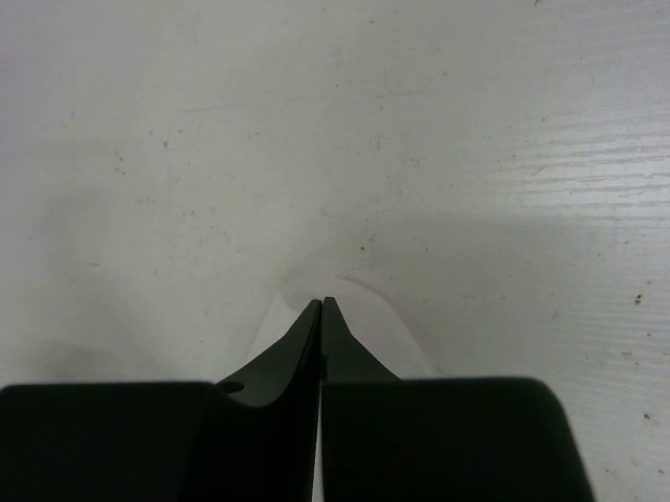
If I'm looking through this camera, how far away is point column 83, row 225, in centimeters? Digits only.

26.8

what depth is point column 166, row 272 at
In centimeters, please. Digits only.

23.5

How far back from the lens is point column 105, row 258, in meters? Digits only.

0.259

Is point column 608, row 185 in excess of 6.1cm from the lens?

Yes

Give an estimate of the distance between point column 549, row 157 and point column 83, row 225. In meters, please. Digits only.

0.272

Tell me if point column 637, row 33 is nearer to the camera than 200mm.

Yes

